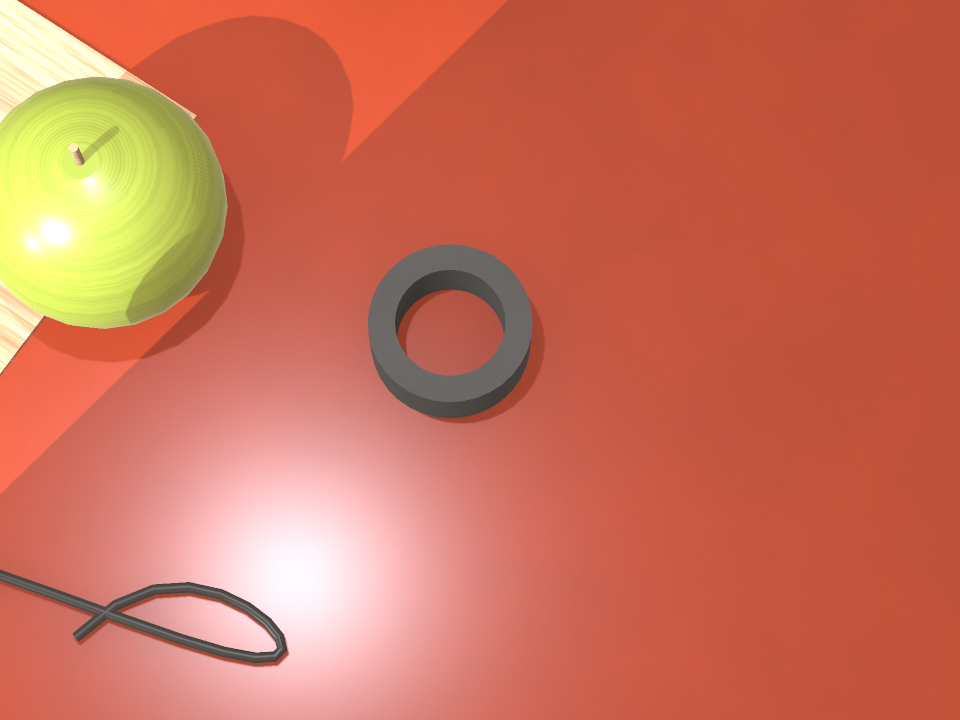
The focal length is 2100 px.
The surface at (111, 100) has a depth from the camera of 0.578 m.
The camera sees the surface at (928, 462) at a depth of 0.616 m.
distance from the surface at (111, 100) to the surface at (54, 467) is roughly 0.111 m
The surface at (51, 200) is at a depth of 0.566 m.
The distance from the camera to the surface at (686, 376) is 0.622 m.
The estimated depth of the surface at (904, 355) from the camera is 0.624 m.
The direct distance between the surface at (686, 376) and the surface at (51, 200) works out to 0.192 m.
